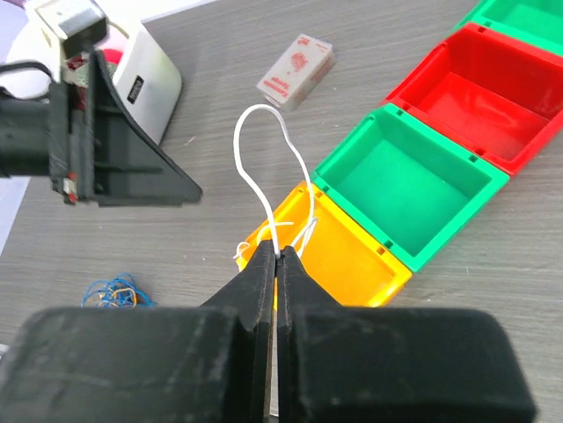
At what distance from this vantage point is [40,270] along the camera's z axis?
0.626m

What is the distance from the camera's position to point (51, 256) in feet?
2.056

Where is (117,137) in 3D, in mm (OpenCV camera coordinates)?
(-115, -52, 239)

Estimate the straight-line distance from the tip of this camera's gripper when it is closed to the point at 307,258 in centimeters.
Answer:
28.6

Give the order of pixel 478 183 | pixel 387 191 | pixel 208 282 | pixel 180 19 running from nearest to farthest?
pixel 478 183 < pixel 387 191 < pixel 208 282 < pixel 180 19

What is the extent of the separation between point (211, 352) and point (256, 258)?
0.299 ft

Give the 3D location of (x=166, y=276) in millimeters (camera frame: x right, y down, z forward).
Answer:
(-172, 96, 510)

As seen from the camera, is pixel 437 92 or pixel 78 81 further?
pixel 437 92

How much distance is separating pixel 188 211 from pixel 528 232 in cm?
44.0

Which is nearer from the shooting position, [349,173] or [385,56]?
[349,173]

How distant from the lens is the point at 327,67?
512 millimetres

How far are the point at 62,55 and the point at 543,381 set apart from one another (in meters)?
0.480

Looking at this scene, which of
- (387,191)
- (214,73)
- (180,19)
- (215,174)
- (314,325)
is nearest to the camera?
(314,325)

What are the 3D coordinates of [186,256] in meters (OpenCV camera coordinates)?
(-0.143, 0.067, 0.507)

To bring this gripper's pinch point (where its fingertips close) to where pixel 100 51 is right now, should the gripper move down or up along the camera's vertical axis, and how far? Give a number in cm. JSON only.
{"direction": "up", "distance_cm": 12.3}

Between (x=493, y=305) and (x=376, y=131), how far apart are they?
229mm

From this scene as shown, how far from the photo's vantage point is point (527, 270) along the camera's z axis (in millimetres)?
340

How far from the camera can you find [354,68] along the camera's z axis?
502mm

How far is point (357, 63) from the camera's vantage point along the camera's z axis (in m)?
0.503

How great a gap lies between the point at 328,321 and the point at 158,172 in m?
0.242

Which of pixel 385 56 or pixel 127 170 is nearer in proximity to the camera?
pixel 127 170

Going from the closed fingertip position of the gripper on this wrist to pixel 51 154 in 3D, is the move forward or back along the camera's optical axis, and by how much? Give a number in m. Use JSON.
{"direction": "forward", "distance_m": 0.082}

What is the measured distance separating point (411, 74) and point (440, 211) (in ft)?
0.571

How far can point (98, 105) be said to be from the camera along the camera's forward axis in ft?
0.751

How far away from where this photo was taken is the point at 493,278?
349 mm

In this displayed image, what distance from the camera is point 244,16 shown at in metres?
0.644

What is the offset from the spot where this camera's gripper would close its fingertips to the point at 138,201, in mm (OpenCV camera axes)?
(-100, -25, 95)
